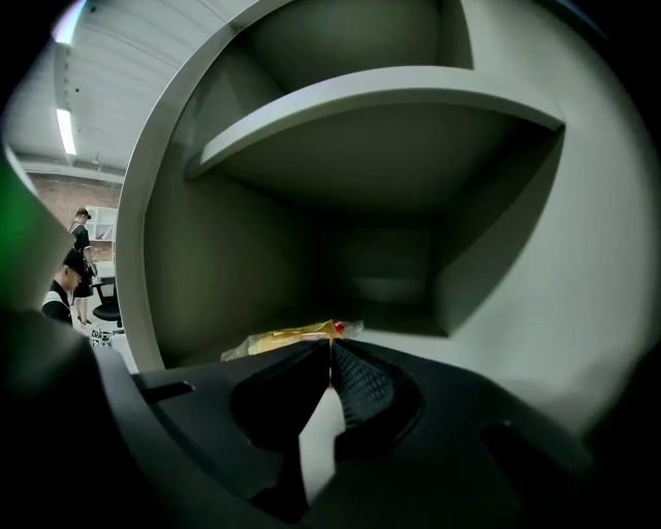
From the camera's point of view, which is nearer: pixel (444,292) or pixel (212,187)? pixel (212,187)
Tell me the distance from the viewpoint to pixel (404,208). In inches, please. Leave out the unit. 9.6
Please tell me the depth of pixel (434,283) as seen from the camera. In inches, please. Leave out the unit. 11.5
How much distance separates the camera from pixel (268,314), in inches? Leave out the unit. 10.2
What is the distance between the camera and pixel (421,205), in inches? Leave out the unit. 8.7
